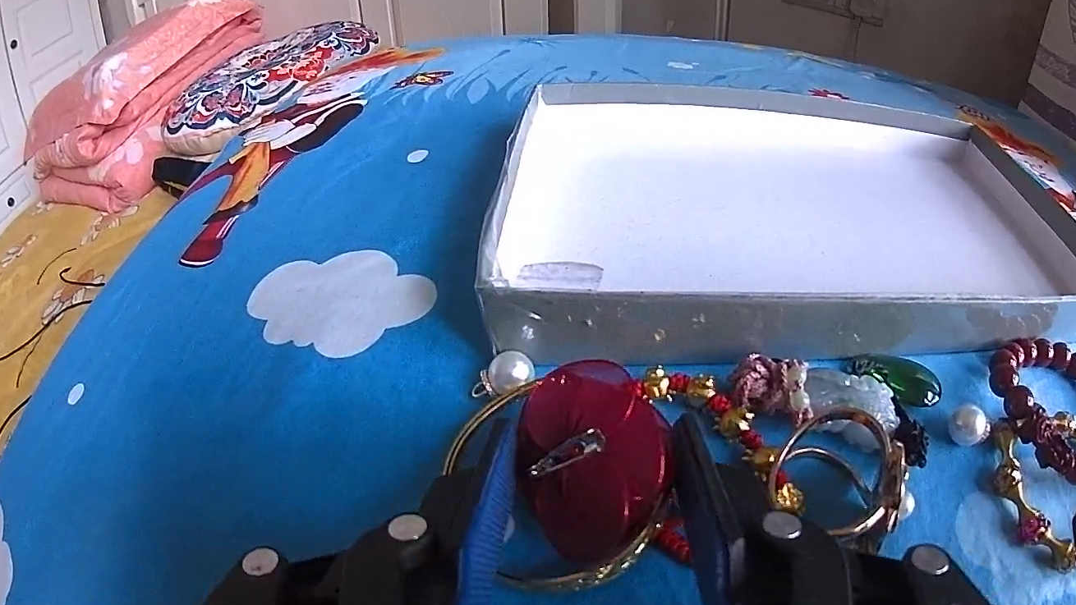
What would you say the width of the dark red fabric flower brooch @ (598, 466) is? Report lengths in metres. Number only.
0.037
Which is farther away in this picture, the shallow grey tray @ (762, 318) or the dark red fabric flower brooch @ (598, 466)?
shallow grey tray
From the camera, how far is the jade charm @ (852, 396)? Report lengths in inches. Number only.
5.2
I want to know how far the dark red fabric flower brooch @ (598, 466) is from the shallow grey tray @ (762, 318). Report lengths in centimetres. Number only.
6.8
